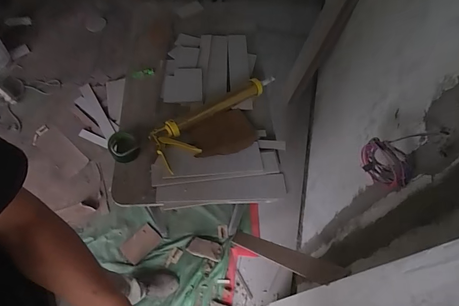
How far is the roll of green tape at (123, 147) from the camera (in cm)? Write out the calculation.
Edges: (107, 147), (140, 147)
Real span ≈ 10.7 cm
Span in the image = 140 - 107 = 33 px
Focal length ≈ 300 px
Distance = focal length · real span / span in the image = 300 · 10.7 / 33 = 97.3 cm
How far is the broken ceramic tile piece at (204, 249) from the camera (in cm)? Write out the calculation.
Edges: (188, 243), (222, 254)
Real span ≈ 18.6 cm
Span in the image = √((222 - 188)² + (254 - 243)²) = 36 px
Distance = focal length · real span / span in the image = 300 · 18.6 / 36 = 155.0 cm
